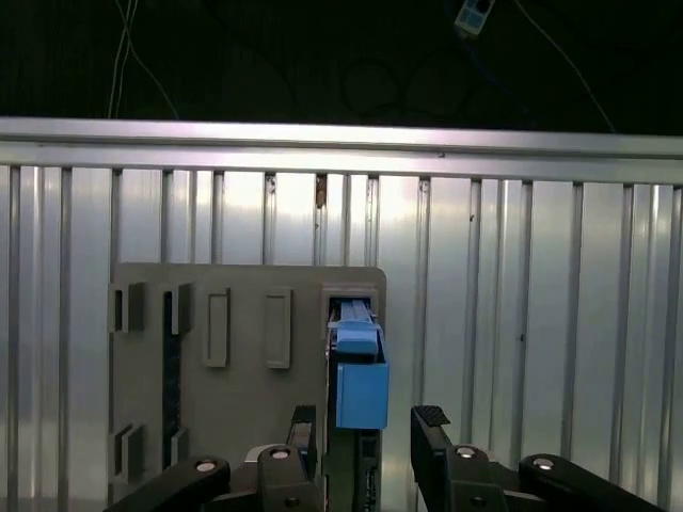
**Question:** closer to camera: pixel x=174, y=316 or pixel x=318, y=93?
**Answer:** It looks like pixel x=174, y=316 is nearer.

**Question:** Estimate depth: pixel x=149, y=66. Answer in inches.
**Answer:** Looks like 45.0 inches.

**Question:** Say which is more distant from the camera: pixel x=633, y=194 or pixel x=486, y=74.
**Answer:** Pixel x=486, y=74 is further away.

**Question:** how far is pixel x=486, y=74 from pixel x=318, y=93 in real life
Answer in inches.
**Answer:** Around 18.0 inches.

**Question:** How far back from the lens is pixel x=399, y=77? Answer in inches.
**Answer:** Roughly 44.8 inches.

